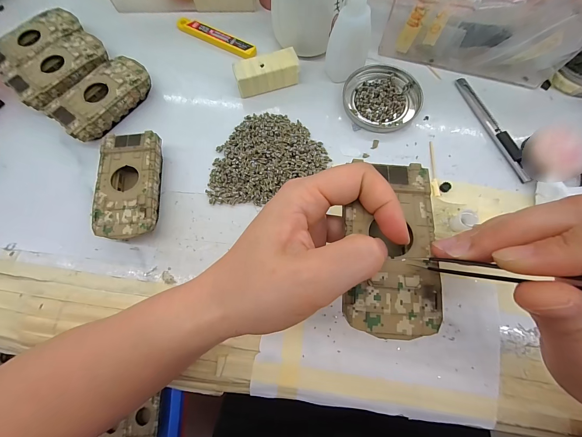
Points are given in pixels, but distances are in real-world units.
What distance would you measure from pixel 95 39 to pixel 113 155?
15.5 centimetres

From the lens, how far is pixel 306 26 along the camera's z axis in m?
0.276

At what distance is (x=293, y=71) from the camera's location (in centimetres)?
27.4

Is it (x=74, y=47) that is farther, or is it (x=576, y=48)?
(x=74, y=47)

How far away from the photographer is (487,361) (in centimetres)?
20.7

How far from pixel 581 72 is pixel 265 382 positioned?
431 millimetres

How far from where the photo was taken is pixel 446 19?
25.1cm

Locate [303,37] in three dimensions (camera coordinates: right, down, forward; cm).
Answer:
(1.3, -19.1, 28.2)

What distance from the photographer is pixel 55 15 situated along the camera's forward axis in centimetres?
29.8

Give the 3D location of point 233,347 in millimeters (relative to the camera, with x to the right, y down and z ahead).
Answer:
(-45, 101, 209)

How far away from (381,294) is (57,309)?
0.830 ft

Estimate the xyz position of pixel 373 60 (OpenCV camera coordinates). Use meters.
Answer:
(0.094, -0.179, 0.303)

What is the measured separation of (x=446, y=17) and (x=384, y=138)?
119 mm

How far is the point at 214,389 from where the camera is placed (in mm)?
213

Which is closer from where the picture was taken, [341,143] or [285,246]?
[285,246]

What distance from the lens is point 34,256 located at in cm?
24.0

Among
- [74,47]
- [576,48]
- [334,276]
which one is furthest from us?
[74,47]

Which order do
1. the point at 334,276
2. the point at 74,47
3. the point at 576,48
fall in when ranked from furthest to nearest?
the point at 74,47 > the point at 576,48 > the point at 334,276

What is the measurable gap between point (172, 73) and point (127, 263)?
0.690 ft

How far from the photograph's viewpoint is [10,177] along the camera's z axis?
26.1 cm

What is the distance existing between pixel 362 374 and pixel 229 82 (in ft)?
1.013

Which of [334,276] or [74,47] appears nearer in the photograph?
[334,276]

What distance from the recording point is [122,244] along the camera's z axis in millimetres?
241
